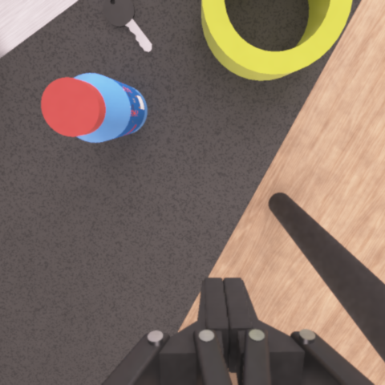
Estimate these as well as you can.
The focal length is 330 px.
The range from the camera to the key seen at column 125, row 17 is 275 mm.
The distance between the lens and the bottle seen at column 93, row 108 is 173 mm.
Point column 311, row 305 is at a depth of 1393 mm.
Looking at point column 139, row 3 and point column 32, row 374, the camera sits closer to point column 139, row 3.
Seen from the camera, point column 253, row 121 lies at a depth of 296 mm.
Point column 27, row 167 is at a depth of 310 mm.
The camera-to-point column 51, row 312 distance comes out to 345 mm.
